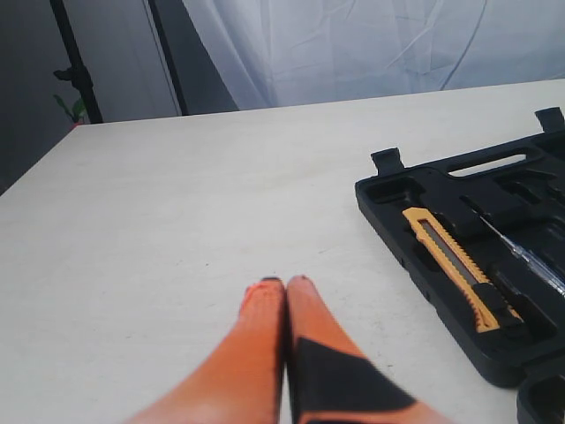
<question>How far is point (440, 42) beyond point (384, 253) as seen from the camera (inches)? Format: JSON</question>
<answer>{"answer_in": 13.7}</answer>
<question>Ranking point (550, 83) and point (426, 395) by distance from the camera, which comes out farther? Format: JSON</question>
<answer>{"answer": "point (550, 83)"}</answer>
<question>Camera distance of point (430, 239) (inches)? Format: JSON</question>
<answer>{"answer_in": 13.9}</answer>
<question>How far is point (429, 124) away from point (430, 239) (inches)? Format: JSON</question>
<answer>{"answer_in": 10.5}</answer>
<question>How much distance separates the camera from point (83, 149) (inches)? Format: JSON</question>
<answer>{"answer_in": 26.0}</answer>
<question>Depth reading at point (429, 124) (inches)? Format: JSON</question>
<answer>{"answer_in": 22.7}</answer>
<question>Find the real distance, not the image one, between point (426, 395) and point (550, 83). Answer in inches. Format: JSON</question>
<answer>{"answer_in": 21.3}</answer>
